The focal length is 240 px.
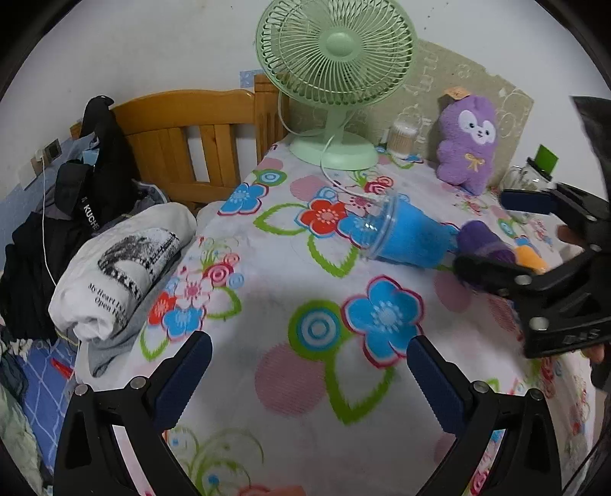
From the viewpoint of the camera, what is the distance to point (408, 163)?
0.434 metres

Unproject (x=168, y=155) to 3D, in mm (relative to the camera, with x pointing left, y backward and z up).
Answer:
(424, -567, 337)

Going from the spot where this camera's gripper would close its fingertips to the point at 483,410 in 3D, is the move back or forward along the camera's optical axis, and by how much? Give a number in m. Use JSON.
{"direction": "back", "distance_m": 0.081}

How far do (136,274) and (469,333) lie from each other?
0.477 m

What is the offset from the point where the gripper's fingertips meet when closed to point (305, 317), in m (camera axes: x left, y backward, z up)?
(0.002, -0.076, -0.011)

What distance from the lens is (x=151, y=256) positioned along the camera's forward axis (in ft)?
1.171

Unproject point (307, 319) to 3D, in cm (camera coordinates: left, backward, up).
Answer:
(0.0, -20.4, -4.8)

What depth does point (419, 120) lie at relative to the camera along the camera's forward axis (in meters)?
0.405

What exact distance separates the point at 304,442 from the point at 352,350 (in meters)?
0.087

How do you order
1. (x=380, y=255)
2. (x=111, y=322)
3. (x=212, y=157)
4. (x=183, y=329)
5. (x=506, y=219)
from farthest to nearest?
1. (x=212, y=157)
2. (x=506, y=219)
3. (x=111, y=322)
4. (x=380, y=255)
5. (x=183, y=329)

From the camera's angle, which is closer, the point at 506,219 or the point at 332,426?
the point at 332,426

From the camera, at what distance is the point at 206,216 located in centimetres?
54.7

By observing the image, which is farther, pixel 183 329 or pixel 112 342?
pixel 112 342

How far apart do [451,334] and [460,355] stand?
0.025m

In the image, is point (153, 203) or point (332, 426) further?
point (153, 203)

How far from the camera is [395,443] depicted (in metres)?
0.137

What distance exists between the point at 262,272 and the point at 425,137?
0.480 m

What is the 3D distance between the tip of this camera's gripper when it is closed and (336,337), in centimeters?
7.4

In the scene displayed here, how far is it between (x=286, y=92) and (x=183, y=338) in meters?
0.339

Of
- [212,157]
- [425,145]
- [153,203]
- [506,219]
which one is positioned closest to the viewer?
[506,219]

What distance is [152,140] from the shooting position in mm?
522

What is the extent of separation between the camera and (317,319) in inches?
8.10

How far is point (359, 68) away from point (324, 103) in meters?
0.078

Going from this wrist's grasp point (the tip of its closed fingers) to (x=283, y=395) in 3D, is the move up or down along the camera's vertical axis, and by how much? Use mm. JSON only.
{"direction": "down", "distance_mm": 65}

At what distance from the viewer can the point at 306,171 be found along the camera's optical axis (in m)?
0.365

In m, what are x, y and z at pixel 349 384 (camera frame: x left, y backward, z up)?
(-0.034, -0.170, -0.095)

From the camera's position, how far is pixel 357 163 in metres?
0.381
